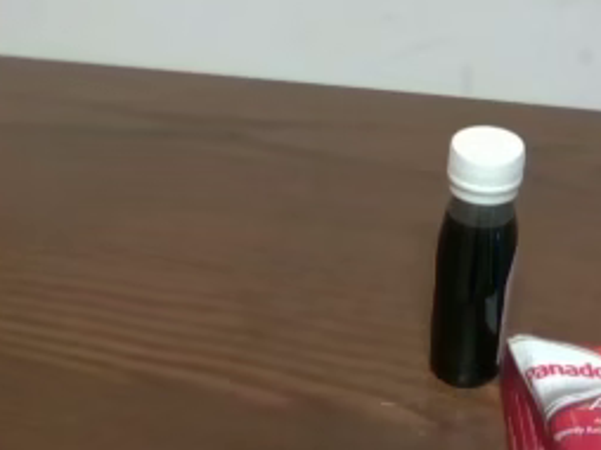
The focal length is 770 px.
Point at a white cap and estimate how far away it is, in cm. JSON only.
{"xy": [483, 145], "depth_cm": 30.2}
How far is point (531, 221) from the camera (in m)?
0.467
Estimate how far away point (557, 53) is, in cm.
58.3
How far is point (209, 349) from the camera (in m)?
0.365
